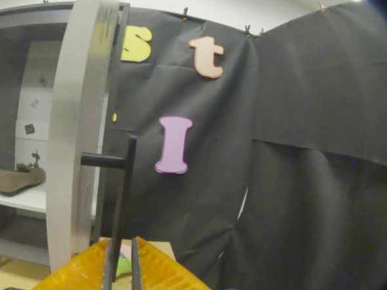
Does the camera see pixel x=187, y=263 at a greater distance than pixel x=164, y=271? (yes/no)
Yes.
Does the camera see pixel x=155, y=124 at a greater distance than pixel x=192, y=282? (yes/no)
Yes.
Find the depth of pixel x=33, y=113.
244 mm.
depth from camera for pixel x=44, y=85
246 mm.
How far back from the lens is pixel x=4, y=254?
165 mm.
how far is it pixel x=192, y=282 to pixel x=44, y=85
330 mm.
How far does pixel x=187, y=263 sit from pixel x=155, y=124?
425 mm.
